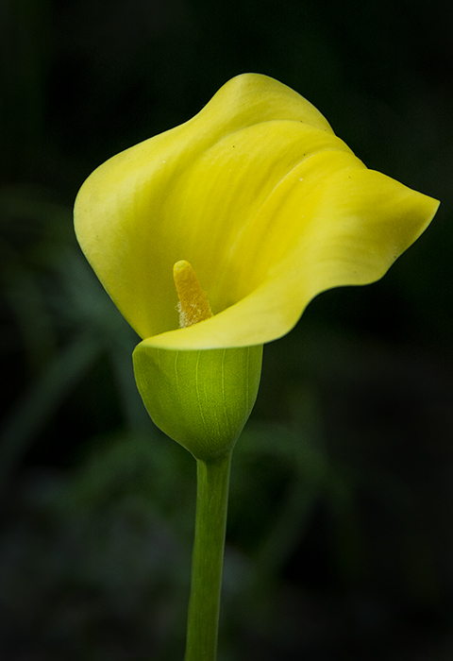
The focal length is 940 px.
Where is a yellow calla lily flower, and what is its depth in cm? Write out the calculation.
Pixel: (230, 272)
Edges: (188, 659), (273, 83)
Span in the image = √((273 − 188)² + (659 − 83)²) = 582 px
Actual span ≈ 15.9 cm
Depth = focal length × actual span ÷ span in the image = 940 × 15.9 ÷ 582 = 25.7 cm
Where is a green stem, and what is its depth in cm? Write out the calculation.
Pixel: (208, 558)
Edges: (200, 660), (217, 458)
Span in the image = √((217 − 200)² + (660 − 458)²) = 203 px
Actual span ≈ 5.5 cm
Depth = focal length × actual span ÷ span in the image = 940 × 5.5 ÷ 203 = 25.5 cm
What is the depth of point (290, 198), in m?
0.252
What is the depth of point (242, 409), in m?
0.248
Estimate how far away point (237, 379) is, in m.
0.245
